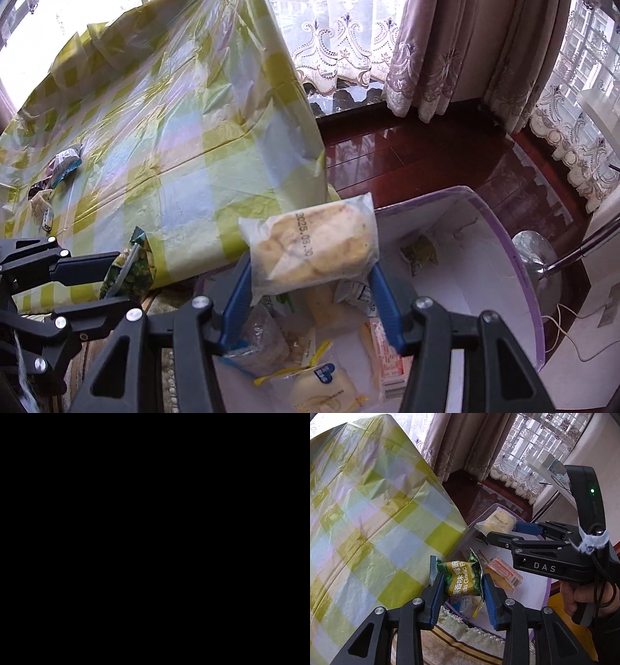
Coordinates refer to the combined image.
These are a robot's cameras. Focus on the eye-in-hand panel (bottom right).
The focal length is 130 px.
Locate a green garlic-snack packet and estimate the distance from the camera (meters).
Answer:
[463, 578], 0.117 meters

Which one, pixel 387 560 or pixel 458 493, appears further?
pixel 458 493

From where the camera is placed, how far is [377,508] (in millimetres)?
200

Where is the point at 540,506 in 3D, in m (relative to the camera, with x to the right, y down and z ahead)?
(0.880, -0.386, 1.298)

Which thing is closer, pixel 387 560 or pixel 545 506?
pixel 387 560

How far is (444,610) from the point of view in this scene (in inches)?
6.63

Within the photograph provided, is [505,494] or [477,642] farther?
[505,494]

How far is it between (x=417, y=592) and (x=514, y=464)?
5.467ft

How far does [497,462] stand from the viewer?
1.376 metres

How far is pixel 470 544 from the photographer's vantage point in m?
0.384

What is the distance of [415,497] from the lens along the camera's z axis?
0.760 feet

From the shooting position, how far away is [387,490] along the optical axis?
0.715ft

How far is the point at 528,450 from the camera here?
3.990ft

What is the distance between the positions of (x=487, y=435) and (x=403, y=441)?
132.8 cm

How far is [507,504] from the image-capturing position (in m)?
1.724

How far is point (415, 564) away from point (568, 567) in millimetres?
185

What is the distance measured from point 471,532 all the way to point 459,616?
23.0 centimetres

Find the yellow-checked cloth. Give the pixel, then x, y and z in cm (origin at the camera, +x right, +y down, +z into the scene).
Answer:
[359, 516], at (-19.3, -4.4, 17.9)

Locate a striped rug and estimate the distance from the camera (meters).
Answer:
[465,646], 0.111 meters

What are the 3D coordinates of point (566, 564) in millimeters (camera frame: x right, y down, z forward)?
(85, 20, 83)
